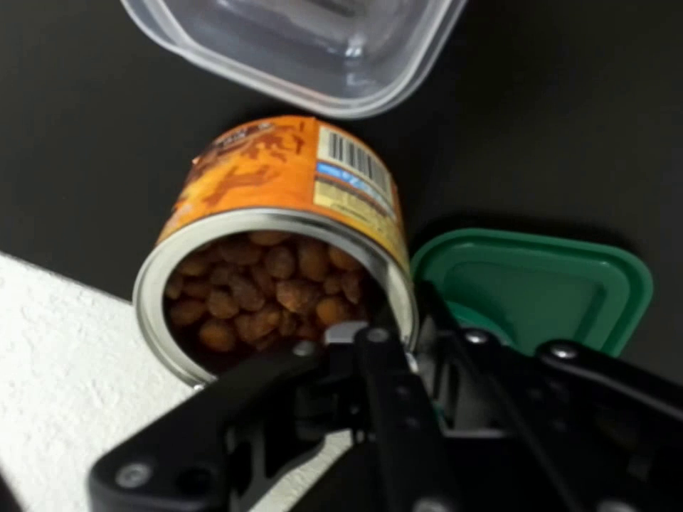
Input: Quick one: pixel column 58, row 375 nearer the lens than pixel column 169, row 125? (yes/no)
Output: no
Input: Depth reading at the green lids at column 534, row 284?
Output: 8.6 in
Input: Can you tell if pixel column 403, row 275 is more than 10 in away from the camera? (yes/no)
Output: no
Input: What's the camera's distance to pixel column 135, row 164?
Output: 8.3 in
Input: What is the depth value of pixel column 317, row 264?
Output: 6.6 in
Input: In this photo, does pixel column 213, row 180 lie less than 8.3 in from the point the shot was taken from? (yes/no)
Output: yes
